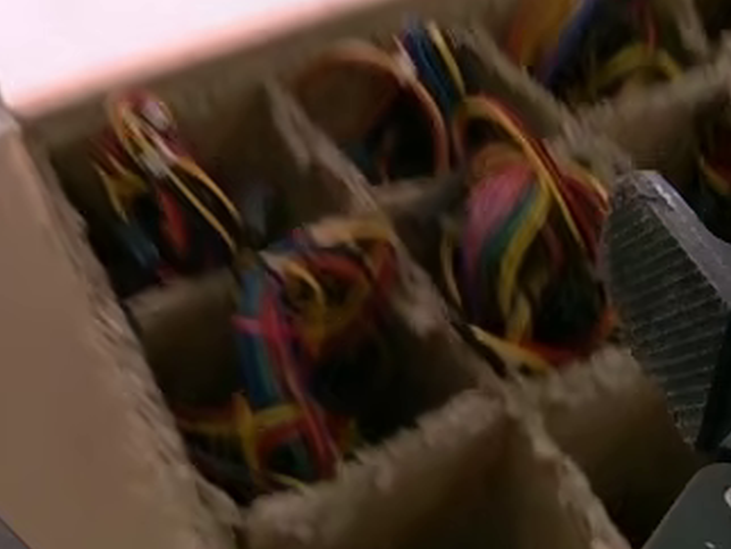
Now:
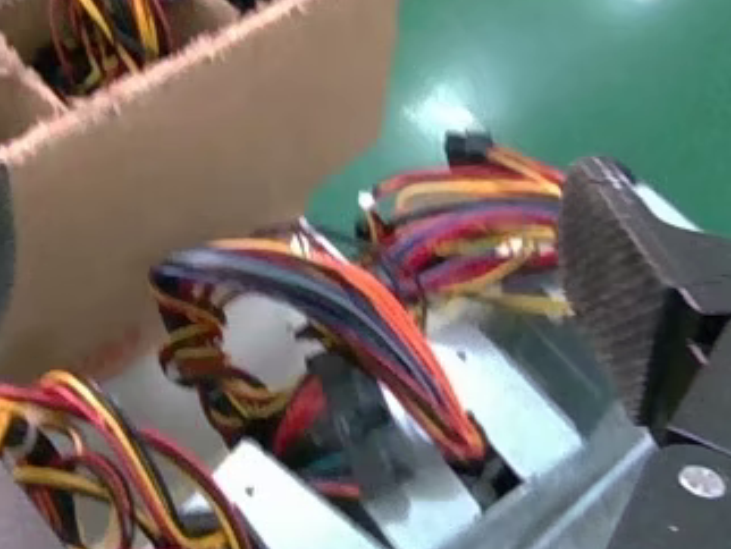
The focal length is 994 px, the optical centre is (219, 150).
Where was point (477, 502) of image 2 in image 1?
out of view
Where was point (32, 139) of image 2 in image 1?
out of view
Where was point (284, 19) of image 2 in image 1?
out of view
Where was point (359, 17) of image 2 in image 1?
out of view
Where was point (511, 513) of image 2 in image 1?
out of view
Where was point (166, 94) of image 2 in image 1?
out of view
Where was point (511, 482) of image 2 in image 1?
out of view
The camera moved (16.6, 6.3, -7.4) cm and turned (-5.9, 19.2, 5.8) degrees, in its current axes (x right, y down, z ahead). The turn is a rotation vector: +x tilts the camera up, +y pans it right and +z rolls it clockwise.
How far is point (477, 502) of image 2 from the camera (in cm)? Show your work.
Match in image 1: out of view, so can't triangulate
Estimated depth ≈ 37.1 cm
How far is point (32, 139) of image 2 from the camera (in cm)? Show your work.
Match in image 1: out of view, so can't triangulate
Estimated depth ≈ 37.1 cm
